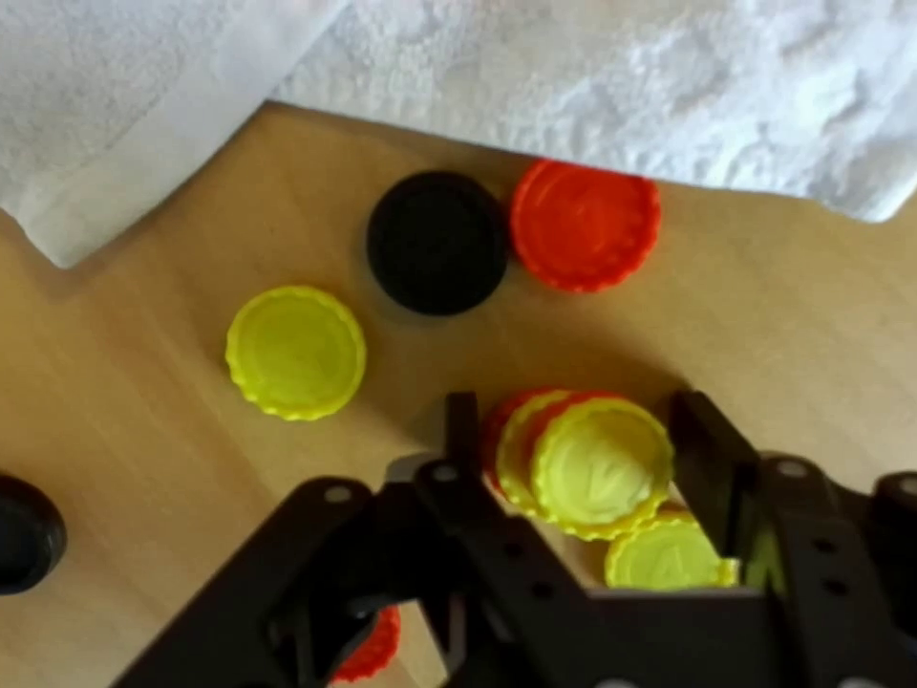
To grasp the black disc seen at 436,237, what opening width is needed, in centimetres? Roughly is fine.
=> 3 cm
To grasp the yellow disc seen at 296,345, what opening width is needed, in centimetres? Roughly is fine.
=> 3 cm
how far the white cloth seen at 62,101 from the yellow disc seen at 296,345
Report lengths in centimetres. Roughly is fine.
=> 7 cm
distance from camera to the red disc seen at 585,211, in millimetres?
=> 149 mm
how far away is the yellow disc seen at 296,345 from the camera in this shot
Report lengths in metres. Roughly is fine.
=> 0.16 m
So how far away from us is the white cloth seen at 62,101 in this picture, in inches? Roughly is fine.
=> 5 in
